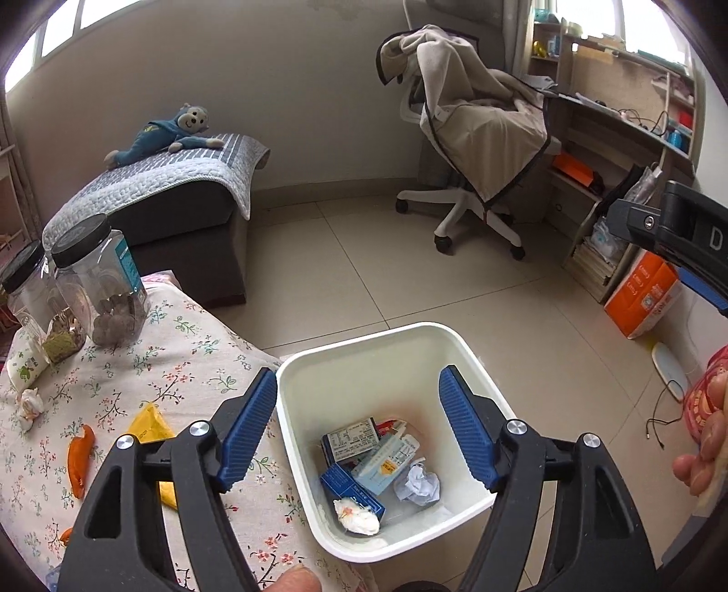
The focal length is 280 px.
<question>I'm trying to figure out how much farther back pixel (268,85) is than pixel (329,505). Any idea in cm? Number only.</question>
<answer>45.3</answer>
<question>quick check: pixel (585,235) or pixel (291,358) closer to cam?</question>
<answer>pixel (291,358)</answer>
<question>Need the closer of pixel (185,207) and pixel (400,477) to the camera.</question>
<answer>pixel (400,477)</answer>
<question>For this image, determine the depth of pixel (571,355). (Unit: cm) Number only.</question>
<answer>63.9</answer>
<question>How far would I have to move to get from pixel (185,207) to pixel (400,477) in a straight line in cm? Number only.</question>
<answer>62.8</answer>
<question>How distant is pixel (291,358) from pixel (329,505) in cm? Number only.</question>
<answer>25.7</answer>
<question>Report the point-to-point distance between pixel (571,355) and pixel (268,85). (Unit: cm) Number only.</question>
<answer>139.1</answer>
